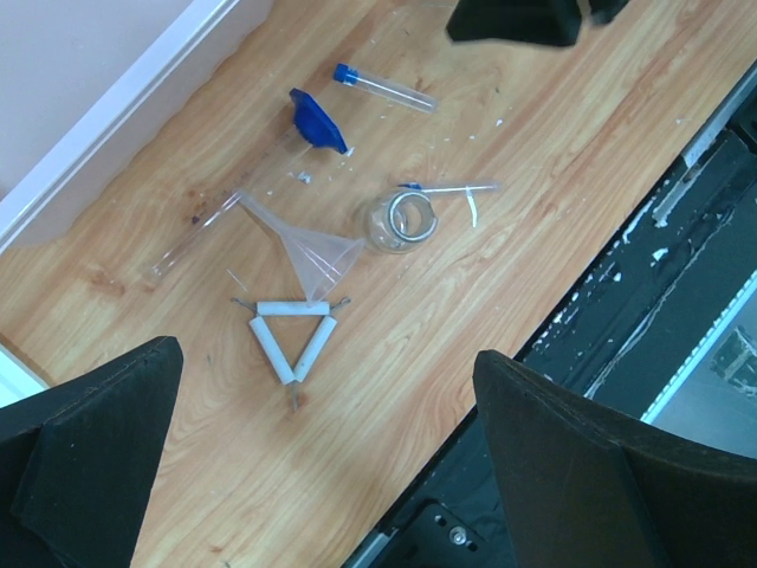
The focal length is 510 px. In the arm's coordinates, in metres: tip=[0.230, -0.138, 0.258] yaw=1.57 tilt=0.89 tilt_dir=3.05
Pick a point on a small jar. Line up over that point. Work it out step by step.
Small jar: at (396, 215)
Where the gripper would land: (291, 315)
Offset right in the picture ≈ 0.063 m
Offset up in the picture ≈ 0.068 m
Picture right, in the arm's axes = (cos(yaw), sin(yaw)) = (cos(1.57), sin(1.57)) = (0.001, 1.000)
Picture up, in the arm's axes = (-sin(yaw), cos(yaw)) = (-1.000, 0.001)
Move = offset right · picture right + offset up · picture up = 0.063 · (0.001, 1.000) + 0.068 · (-1.000, 0.001) = (-0.068, 0.063) m
Target = tip + move = (0.230, -0.138) + (-0.068, 0.063) = (0.162, -0.075) m
Length of the move = √((-0.068)² + 0.063²) = 0.093 m
Lined up before the move (within 0.02 m)? 0.093 ≥ 0.02, so no
